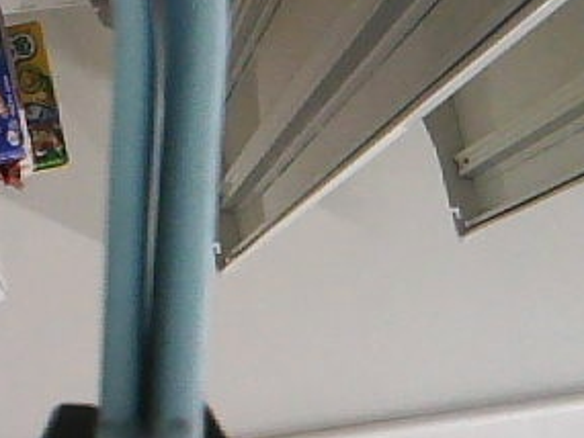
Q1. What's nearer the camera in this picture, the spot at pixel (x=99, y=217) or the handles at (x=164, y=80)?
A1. The handles at (x=164, y=80)

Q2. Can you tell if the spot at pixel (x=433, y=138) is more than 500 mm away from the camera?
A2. Yes

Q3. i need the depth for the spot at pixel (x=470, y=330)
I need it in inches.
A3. 56.6 in

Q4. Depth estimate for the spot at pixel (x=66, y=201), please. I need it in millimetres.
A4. 1267 mm

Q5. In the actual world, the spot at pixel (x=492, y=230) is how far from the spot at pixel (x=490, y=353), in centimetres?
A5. 16.9 cm

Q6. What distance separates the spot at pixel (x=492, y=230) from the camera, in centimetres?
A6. 144.5 cm

